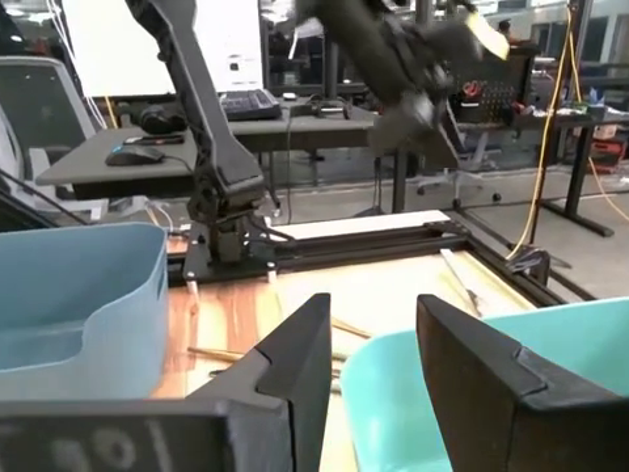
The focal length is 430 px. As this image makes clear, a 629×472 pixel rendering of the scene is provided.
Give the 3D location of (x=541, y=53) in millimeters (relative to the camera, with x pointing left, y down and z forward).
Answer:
(-1243, -1000, 2233)

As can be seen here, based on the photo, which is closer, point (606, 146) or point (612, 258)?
point (612, 258)

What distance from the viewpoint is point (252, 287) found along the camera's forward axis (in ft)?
1.915

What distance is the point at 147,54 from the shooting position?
8.985ft

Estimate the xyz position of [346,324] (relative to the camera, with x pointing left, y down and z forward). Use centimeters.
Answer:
(-3.8, 10.4, 49.9)

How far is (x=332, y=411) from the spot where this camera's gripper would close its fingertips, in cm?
30.3

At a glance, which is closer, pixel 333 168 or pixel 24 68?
pixel 24 68

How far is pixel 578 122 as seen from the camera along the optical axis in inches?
93.87

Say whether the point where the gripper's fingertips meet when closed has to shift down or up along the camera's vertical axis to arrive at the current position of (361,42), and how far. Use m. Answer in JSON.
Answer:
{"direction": "up", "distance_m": 0.187}

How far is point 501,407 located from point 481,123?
7.627ft

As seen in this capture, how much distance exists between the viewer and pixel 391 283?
0.580m

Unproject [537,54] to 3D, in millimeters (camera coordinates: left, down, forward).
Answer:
(-1157, -941, 2117)

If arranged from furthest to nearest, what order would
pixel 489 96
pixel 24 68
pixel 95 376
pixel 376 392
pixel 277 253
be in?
pixel 489 96
pixel 24 68
pixel 277 253
pixel 95 376
pixel 376 392

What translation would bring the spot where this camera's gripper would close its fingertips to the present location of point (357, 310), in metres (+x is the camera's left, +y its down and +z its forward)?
(-0.036, 0.073, 0.417)

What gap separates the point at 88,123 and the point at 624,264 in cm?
289.1

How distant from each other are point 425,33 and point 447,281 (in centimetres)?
33.6

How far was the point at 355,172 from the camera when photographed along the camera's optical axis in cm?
362.6

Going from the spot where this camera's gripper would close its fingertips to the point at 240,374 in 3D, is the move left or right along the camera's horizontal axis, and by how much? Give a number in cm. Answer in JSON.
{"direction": "left", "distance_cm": 2.8}

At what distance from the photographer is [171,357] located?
1.488ft

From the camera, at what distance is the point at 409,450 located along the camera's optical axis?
312 mm

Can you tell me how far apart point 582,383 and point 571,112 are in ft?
9.295

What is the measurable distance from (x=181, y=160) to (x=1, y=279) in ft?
1.820

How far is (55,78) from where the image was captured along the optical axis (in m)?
1.731

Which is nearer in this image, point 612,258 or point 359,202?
point 612,258

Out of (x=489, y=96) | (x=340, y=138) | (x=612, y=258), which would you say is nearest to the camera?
(x=340, y=138)

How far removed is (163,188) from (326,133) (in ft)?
1.259

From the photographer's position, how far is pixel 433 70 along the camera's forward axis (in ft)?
1.245
